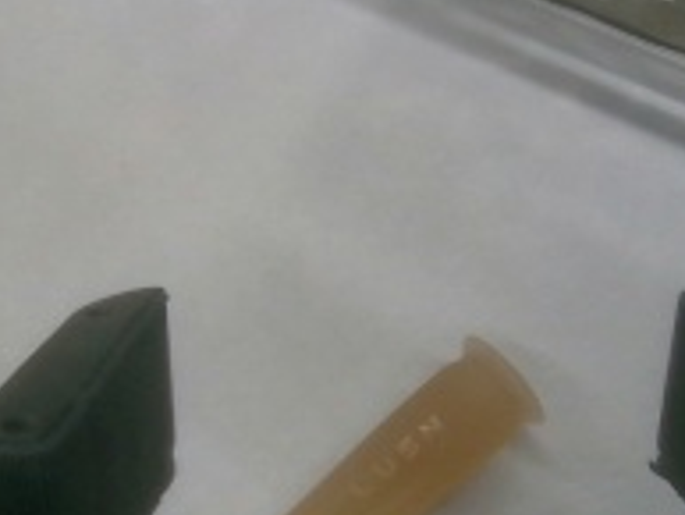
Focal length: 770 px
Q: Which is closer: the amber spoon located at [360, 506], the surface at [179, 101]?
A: amber spoon located at [360, 506]
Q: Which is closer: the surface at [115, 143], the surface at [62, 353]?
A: surface at [62, 353]
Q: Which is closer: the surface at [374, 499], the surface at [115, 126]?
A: surface at [374, 499]
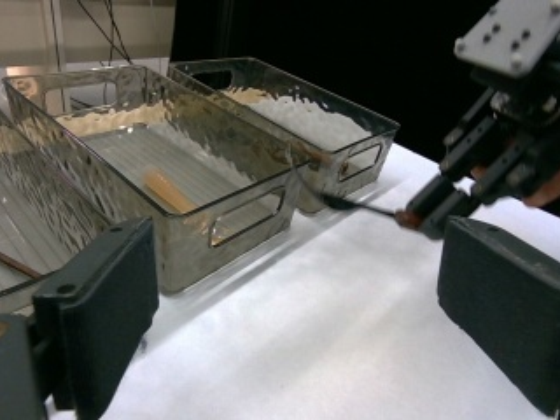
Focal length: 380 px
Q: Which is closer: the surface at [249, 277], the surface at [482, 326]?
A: surface at [482, 326]
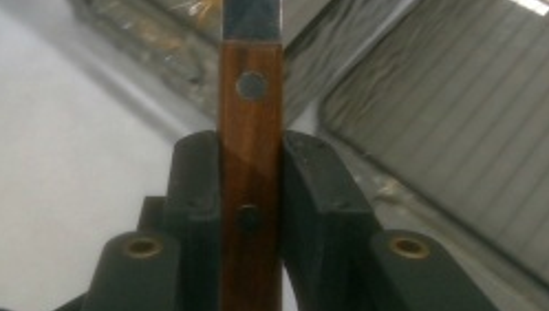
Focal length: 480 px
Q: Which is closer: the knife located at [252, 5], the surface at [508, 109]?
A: knife located at [252, 5]
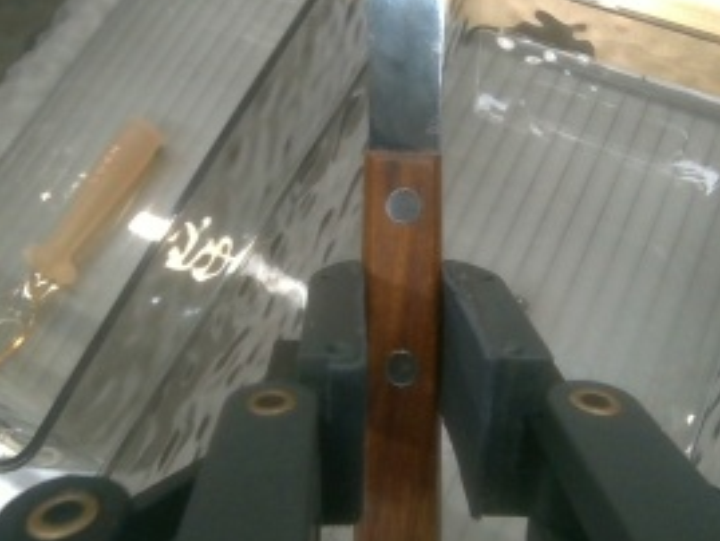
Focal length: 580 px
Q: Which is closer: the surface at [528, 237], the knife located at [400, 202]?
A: knife located at [400, 202]
